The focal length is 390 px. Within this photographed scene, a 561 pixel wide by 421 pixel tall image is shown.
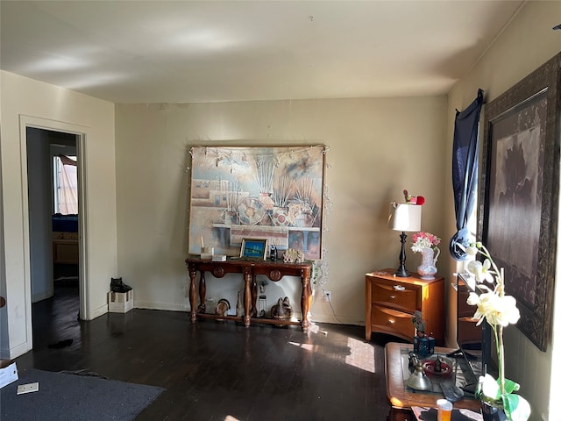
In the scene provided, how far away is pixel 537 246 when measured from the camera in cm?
167

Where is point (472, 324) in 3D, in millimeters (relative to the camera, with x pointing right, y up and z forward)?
(953, -569, 1964)

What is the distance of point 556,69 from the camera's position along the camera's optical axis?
5.07 ft

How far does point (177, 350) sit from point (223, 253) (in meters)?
1.23

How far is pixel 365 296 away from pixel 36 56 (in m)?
3.69

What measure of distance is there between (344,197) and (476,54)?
1.91 metres

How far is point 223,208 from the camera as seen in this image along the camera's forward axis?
4.52 meters

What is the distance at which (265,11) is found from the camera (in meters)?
2.12

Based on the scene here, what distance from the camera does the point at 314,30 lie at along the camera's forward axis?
237 cm

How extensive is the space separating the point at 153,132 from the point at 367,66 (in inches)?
108

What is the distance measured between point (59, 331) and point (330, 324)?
9.33 feet

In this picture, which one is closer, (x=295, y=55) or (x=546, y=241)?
(x=546, y=241)

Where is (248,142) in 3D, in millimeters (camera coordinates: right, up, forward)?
(-365, 775, 4500)

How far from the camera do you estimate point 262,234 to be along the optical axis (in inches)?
174

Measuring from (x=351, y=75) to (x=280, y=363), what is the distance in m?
2.53

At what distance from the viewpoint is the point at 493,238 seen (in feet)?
7.56

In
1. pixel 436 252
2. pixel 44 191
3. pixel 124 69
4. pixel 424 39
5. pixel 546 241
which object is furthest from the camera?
pixel 44 191

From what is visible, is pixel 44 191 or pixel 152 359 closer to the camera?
pixel 152 359

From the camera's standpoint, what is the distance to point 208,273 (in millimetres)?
4598

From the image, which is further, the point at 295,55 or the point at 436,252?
the point at 436,252

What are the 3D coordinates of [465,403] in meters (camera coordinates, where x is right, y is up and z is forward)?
(0.84, -0.87, 1.78)

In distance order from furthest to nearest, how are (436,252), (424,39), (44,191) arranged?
(44,191), (436,252), (424,39)

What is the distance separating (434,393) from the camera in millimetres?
1857
